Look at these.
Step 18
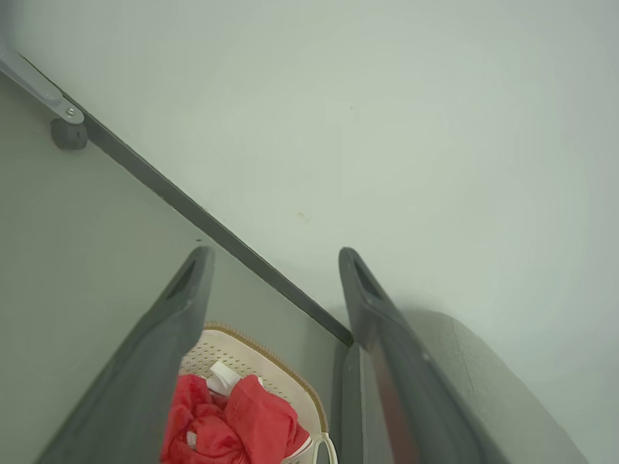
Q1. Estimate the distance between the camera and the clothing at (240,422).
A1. 38.9 cm

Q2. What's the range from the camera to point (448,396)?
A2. 6.4 cm

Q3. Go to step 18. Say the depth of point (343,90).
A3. 51.3 cm

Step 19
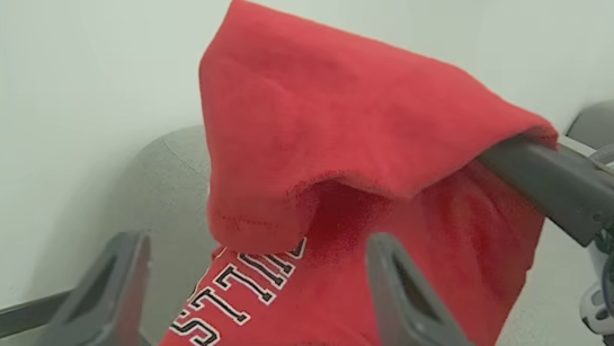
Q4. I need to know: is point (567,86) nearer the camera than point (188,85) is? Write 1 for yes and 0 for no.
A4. 0

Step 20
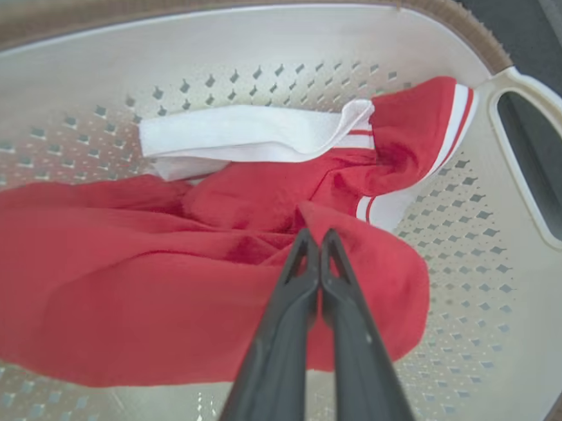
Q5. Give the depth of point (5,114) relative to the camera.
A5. 11.9 cm

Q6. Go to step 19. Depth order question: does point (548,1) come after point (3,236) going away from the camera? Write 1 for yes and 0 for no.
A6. 1

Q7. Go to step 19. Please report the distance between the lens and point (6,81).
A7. 54.2 cm

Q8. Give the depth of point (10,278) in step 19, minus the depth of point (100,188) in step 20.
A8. 48.0 cm

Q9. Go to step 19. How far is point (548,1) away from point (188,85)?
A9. 110.0 cm

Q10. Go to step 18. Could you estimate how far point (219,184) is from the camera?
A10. 63.0 cm

